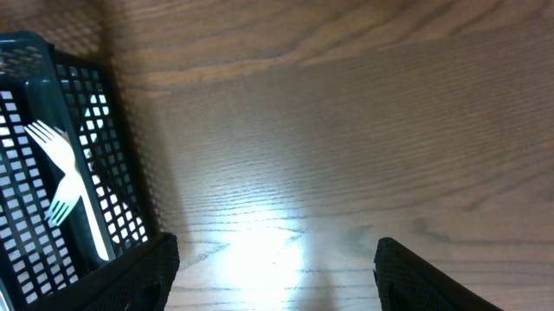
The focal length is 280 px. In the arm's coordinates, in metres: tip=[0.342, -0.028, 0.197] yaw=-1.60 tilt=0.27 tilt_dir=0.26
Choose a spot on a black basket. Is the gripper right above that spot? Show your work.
Black basket: pixel (56, 86)
Going straight down, the gripper lands at: (291, 153)
Gap right in the picture: about -0.187 m
Gap up in the picture: about 0.065 m
Picture right, in the arm's axes = (cos(yaw), sin(yaw)) = (cos(-1.60), sin(-1.60)) = (-0.029, -1.000)
Picture up, in the arm's axes = (-sin(yaw), cos(yaw)) = (1.000, -0.029)
Move = gap right * picture right + gap up * picture up = -0.187 * (-0.029, -1.000) + 0.065 * (1.000, -0.029) = (0.070, 0.185) m
Target = tip + move = (0.342, -0.028) + (0.070, 0.185) = (0.412, 0.157) m
Distance to move = sqrt(0.070^2 + 0.185^2) = 0.198 m
Lined up (within 0.02 m)? 0.198 >= 0.02, so no
